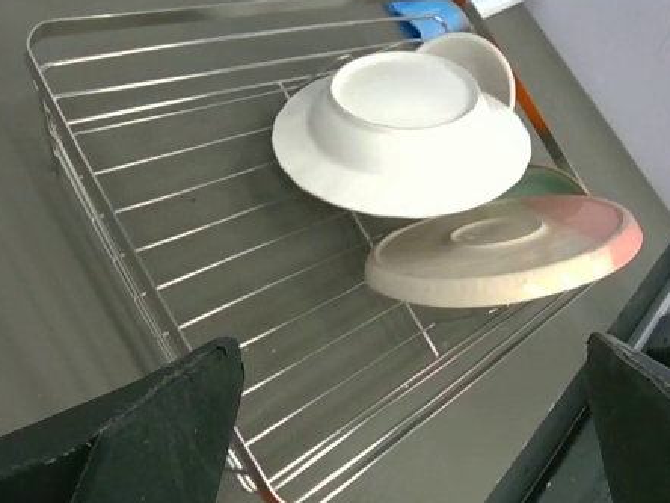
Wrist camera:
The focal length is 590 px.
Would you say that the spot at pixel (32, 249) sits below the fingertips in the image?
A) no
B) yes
A

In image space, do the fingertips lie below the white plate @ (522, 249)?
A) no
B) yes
B

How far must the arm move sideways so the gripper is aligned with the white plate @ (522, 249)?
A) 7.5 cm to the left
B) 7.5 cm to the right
B

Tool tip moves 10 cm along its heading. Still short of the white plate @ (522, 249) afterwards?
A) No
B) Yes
B

